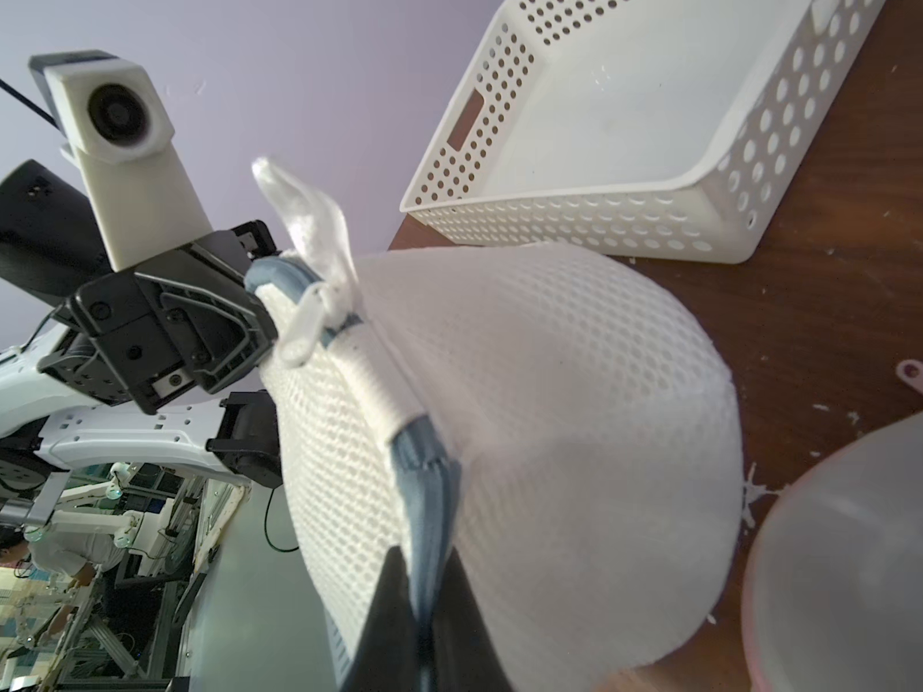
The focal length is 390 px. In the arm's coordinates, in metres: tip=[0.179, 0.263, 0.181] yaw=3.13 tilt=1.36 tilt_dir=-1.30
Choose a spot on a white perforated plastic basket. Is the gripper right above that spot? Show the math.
White perforated plastic basket: at (631, 121)
Going straight down, the gripper lands at: (707, 647)
Gap right in the picture ≈ 0.108 m (measured parallel to the ground, though from here the point appears left of the landing spot)
Gap up in the picture ≈ 0.323 m
Picture right, in the arm's axes = (cos(yaw), sin(yaw)) = (cos(3.13), sin(3.13)) = (-1.000, 0.012)
Picture up, in the arm's axes = (-sin(yaw), cos(yaw)) = (-0.012, -1.000)
Move = gap right * picture right + gap up * picture up = 0.108 * (-1.000, 0.012) + 0.323 * (-0.012, -1.000) = (-0.112, -0.322) m
Goal = tip + move = (0.179, 0.263) + (-0.112, -0.322) = (0.067, -0.059) m
Length of the move = sqrt((-0.112)^2 + (-0.322)^2) = 0.341 m
Lined up (within 0.02 m)? 0.341 >= 0.02, so no
